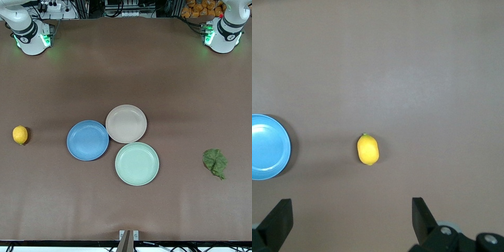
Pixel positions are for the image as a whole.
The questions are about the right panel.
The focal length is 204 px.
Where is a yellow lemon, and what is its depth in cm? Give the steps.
Pixel: (367, 149)
Edges: (365, 133), (370, 165)
Span in the image = sqrt((370 - 365)^2 + (165 - 133)^2) = 32 px
Actual span ≈ 9.3 cm
Distance from the camera = focal length * actual span / span in the image = 204 * 9.3 / 32 = 59.3 cm
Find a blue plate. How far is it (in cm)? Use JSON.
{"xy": [257, 147], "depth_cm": 61.4}
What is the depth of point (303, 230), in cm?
64.4
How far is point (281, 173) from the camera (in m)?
0.630
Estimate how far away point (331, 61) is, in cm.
60.3
